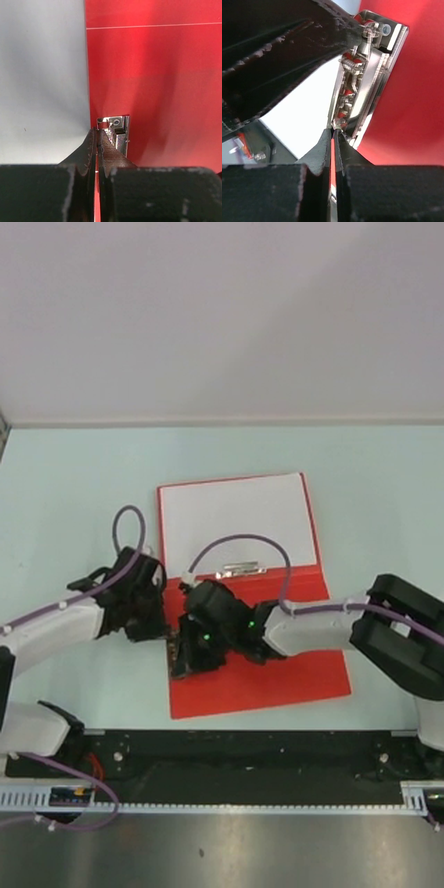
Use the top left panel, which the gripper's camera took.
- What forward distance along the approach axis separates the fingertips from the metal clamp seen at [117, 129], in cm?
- 0.7 cm
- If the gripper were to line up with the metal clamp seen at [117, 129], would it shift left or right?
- Right
